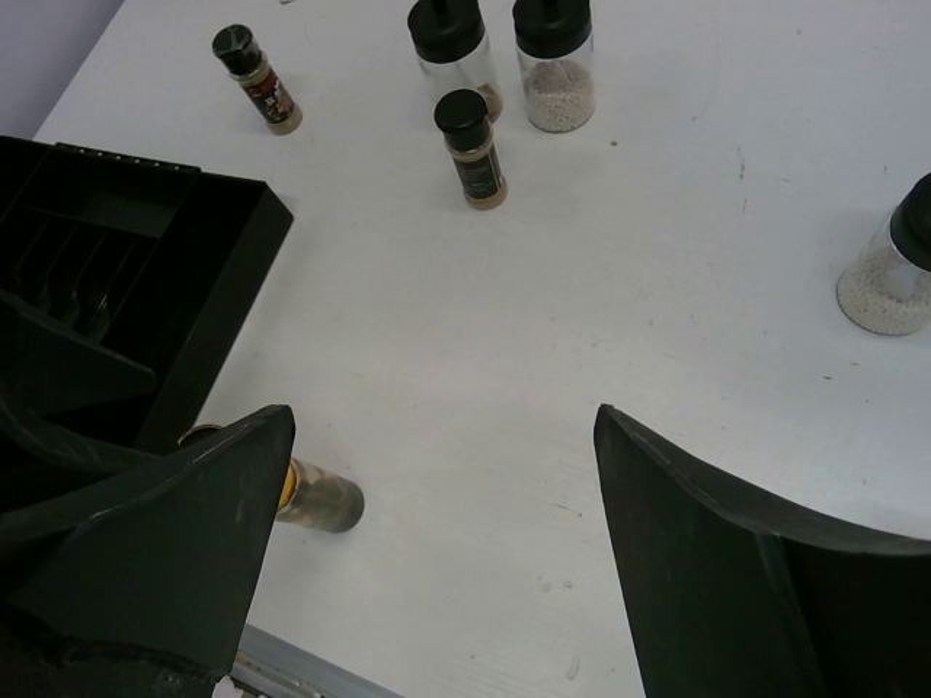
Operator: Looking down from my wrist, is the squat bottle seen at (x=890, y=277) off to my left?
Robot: No
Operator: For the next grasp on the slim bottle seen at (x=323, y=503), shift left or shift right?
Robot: Pretty sure it's left.
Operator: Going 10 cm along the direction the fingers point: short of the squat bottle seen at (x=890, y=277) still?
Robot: Yes
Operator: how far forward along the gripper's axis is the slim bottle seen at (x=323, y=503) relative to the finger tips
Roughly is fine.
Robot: 9 cm along the approach axis.
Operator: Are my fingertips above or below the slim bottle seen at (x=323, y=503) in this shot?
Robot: In the shot, the fingertips are above the slim bottle seen at (x=323, y=503).
